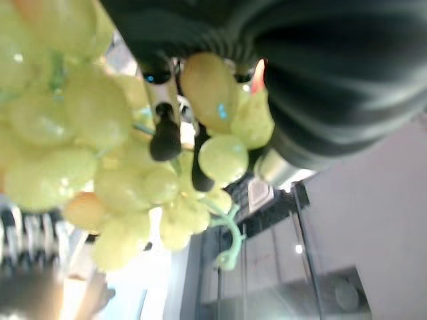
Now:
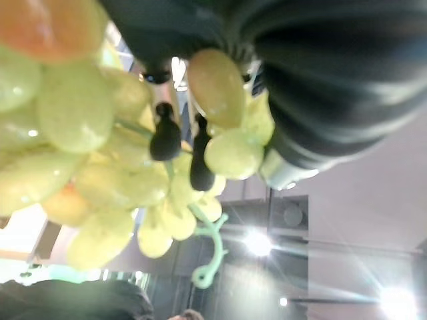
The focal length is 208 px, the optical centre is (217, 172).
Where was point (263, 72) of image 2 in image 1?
on the gripper
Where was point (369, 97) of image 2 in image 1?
on the gripper
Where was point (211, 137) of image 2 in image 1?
on the gripper
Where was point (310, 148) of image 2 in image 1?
on the gripper
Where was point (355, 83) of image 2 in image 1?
on the gripper
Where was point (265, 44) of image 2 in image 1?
on the gripper
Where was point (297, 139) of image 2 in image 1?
on the gripper
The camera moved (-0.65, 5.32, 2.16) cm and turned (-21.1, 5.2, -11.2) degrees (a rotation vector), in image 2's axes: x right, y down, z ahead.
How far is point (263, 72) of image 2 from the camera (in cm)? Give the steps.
Same point in image 1: it moves with the camera, so can't triangulate
Depth ~ 6.1 cm
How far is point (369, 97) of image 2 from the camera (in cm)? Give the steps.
Same point in image 1: it moves with the camera, so can't triangulate
Depth ~ 4.5 cm
